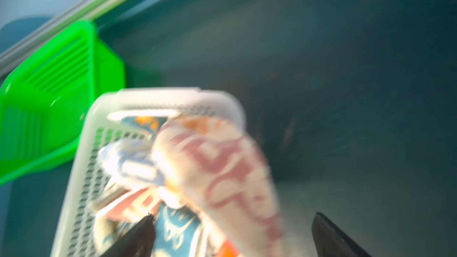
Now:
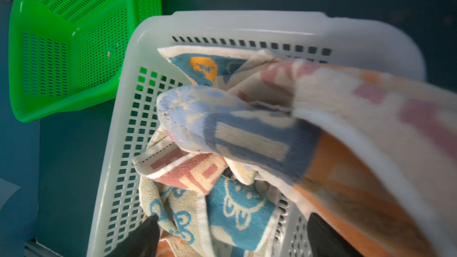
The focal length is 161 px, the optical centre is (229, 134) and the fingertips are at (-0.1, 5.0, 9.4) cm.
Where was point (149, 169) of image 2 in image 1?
[101, 208]
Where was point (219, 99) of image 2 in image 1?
[137, 147]
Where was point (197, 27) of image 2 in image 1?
[134, 99]
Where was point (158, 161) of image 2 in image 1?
[109, 201]
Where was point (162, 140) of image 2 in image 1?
[115, 184]
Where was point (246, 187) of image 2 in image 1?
[179, 210]
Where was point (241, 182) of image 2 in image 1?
[170, 206]
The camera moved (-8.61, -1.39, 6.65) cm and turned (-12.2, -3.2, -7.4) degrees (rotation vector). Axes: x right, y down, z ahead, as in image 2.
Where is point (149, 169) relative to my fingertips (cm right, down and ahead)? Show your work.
In image 1: (101, 208)
Lens distortion: small
Without the rotation = (101, 208) rotated by (12.2, 3.2, 7.4) degrees = (116, 153)
Parallax in x = 116 − 149 = -33 px
Pixels from centre = 116 − 229 = -113 px
Depth = (focal length × move right − pixels from centre × move ahead) ÷ parallax = (161 × (-8.61) − (-113) × 6.65) ÷ (-33) = (-1386.21 − (-751.45)) ÷ (-33) = -634.76 ÷ (-33) = 19.2 cm
Right of the camera ≈ -9.5 cm
Down from the camera ≈ 4.0 cm
From the fingertips = (right, down, depth) − fingertips = (-9.5, 4.0, 19.2) − (-0.1, 5.0, 9.4) = (-9.4, -1.0, 9.8) cm
Would the fingertips close on that exact spot? no
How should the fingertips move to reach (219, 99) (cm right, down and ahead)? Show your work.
In image 1: (137, 147)
Lens distortion: small
Without the rotation = (137, 147) rotated by (12.2, 3.2, 7.4) degrees = (149, 102)
Parallax in x = 149 − 219 = -70 px
Pixels from centre = 149 − 229 = -80 px
Depth = (focal length × move right − pixels from centre × move ahead) ÷ parallax = (161 × (-8.61) − (-80) × 6.65) ÷ (-70) = (-1386.21 − (-532)) ÷ (-70) = -854.21 ÷ (-70) = 12.2 cm
Right of the camera ≈ -0.8 cm
Down from the camera ≈ -2.5 cm
From the fingertips = (right, down, depth) − fingertips = (-0.8, -2.5, 12.2) − (-0.1, 5.0, 9.4) = (-0.7, -7.5, 2.8) cm
Would the fingertips close on that exact spot? no
